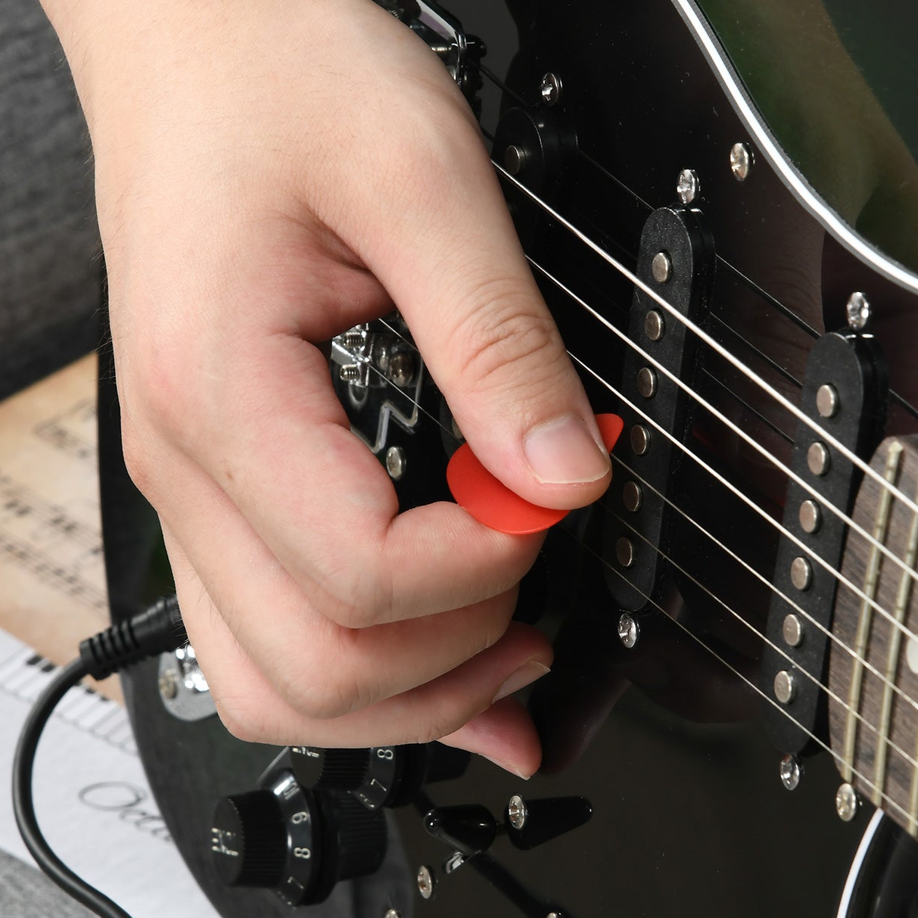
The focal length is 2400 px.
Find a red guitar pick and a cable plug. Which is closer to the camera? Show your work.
Red guitar pick: pixel (501, 496), depth ≈ 39.2 cm
Cable plug: pixel (135, 639), depth ≈ 49.9 cm
Depths: 39.2 < 49.9
Answer: red guitar pick
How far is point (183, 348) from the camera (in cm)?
39.9
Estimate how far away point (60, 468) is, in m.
0.679
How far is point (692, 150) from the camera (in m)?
0.384
